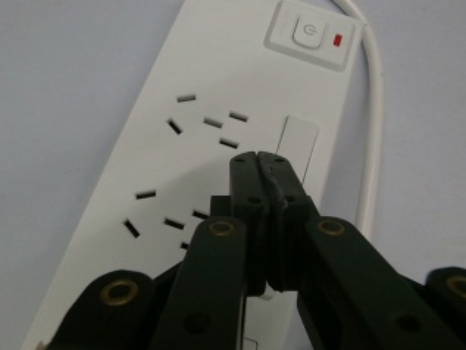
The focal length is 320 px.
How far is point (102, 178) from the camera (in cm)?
12.4
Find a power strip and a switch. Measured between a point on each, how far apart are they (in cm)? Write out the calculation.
Power strip: at (244, 90), depth ≈ 13.8 cm
Switch: at (309, 30), depth ≈ 14.6 cm
Offset across the image ≈ 4.2 cm
Depth offset = 14.6 - 13.8 = 0.8 cm
Straight-line distance = √(offset across the image² + depth offset²) = √(4.2² + 0.8²) = 4.3 cm
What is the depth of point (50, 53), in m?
0.165
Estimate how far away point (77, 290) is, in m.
0.113
